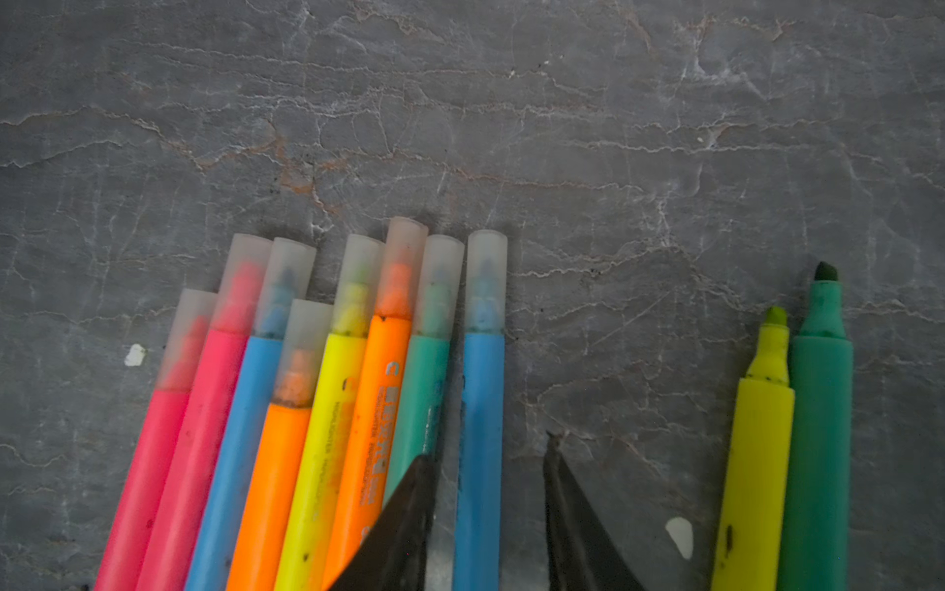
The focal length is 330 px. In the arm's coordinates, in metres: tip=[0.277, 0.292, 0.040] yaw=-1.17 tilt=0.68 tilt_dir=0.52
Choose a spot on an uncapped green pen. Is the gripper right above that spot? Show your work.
Uncapped green pen: pixel (821, 409)
Going straight down, the gripper lands at: (485, 456)
Error right in the picture ≈ 0.110 m
Error up in the picture ≈ 0.013 m
Picture right, in the arm's axes = (cos(yaw), sin(yaw)) = (cos(-1.17), sin(-1.17)) = (0.390, -0.921)
Picture up, in the arm's axes = (-sin(yaw), cos(yaw)) = (0.921, 0.390)
Move = error right × picture right + error up × picture up = 0.110 × (0.390, -0.921) + 0.013 × (0.921, 0.390) = (0.055, -0.096) m
New position = tip + move = (0.277, 0.292) + (0.055, -0.096) = (0.332, 0.196) m
Distance to move = √(0.055² + (-0.096)²) = 0.111 m
Lined up (within 0.02 m)? 0.111 ≥ 0.02, so no
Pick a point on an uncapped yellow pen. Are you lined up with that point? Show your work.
Uncapped yellow pen: pixel (762, 435)
Going straight down, the gripper lands at: (485, 456)
Error right in the picture ≈ 0.091 m
Error up in the picture ≈ 0.006 m
Picture right, in the arm's axes = (cos(yaw), sin(yaw)) = (cos(-1.17), sin(-1.17)) = (0.390, -0.921)
Picture up, in the arm's axes = (-sin(yaw), cos(yaw)) = (0.921, 0.390)
Move = error right × picture right + error up × picture up = 0.091 × (0.390, -0.921) + 0.006 × (0.921, 0.390) = (0.041, -0.081) m
New position = tip + move = (0.277, 0.292) + (0.041, -0.081) = (0.318, 0.211) m
Distance to move = √(0.041² + (-0.081)²) = 0.091 m
Lined up (within 0.02 m)? 0.091 ≥ 0.02, so no
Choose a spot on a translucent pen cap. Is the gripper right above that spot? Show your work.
Translucent pen cap: pixel (439, 286)
Going straight down, the gripper lands at: (485, 456)
Error right in the picture ≈ -0.016 m
Error up in the picture ≈ 0.054 m
Picture right, in the arm's axes = (cos(yaw), sin(yaw)) = (cos(-1.17), sin(-1.17)) = (0.390, -0.921)
Picture up, in the arm's axes = (-sin(yaw), cos(yaw)) = (0.921, 0.390)
Move = error right × picture right + error up × picture up = -0.016 × (0.390, -0.921) + 0.054 × (0.921, 0.390) = (0.043, 0.036) m
New position = tip + move = (0.277, 0.292) + (0.043, 0.036) = (0.320, 0.328) m
Distance to move = √(0.043² + 0.036²) = 0.056 m
Lined up (within 0.02 m)? 0.056 ≥ 0.02, so no
